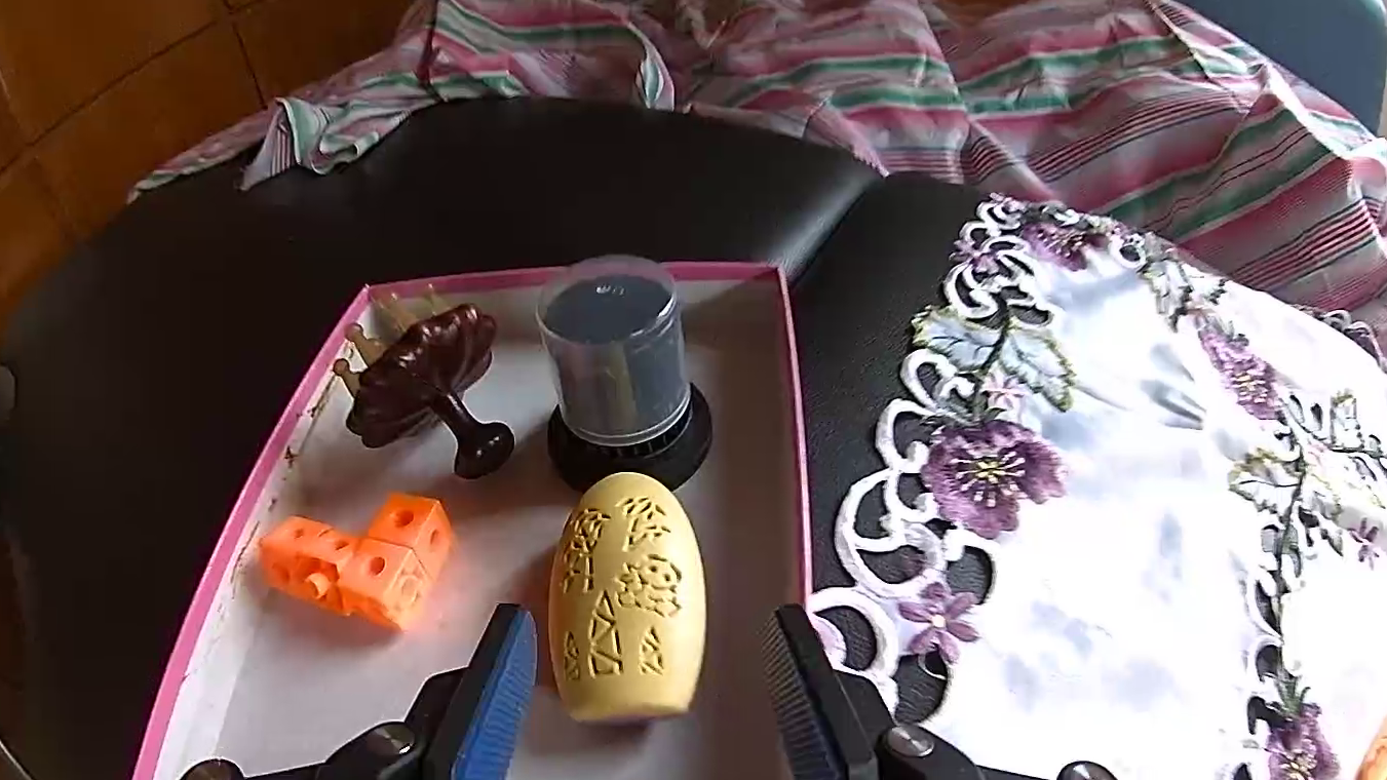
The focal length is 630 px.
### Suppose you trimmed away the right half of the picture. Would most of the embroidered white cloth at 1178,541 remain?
no

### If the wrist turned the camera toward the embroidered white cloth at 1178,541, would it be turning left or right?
right

